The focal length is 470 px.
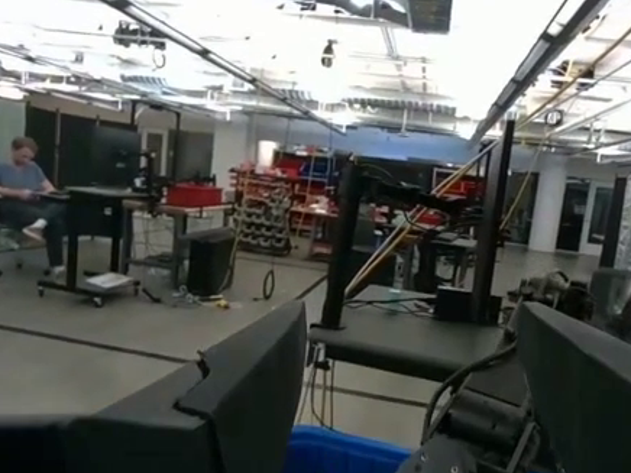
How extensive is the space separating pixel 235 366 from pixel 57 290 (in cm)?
435.7

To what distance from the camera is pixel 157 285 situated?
13.896 feet

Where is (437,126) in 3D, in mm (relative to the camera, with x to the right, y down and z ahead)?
(1316, -1176, 4895)

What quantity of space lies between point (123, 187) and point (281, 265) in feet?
6.369

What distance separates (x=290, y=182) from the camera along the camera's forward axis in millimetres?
5369

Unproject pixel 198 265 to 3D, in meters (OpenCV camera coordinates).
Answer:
(-0.960, 0.244, 4.084)

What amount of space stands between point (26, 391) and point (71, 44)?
365.4 cm

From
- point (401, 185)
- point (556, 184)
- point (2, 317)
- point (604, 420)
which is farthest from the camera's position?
point (556, 184)

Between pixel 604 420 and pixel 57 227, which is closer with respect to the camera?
pixel 604 420

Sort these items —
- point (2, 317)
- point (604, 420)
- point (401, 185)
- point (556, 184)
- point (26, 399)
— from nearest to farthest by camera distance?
point (604, 420) < point (401, 185) < point (26, 399) < point (2, 317) < point (556, 184)

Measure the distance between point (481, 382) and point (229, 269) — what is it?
4.041m

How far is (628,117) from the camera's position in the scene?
4246mm

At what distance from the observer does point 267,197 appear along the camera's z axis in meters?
5.355

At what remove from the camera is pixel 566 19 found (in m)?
2.227

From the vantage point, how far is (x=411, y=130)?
5014 mm

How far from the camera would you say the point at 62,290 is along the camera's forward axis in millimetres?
3807

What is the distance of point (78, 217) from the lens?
12.561 feet

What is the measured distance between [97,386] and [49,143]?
8.505ft

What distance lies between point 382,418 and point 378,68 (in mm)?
3673

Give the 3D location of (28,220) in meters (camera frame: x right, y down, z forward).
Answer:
(-2.274, -0.126, 4.022)

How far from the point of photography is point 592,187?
445.1 centimetres

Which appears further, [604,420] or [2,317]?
[2,317]

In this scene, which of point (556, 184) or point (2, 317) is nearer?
point (2, 317)
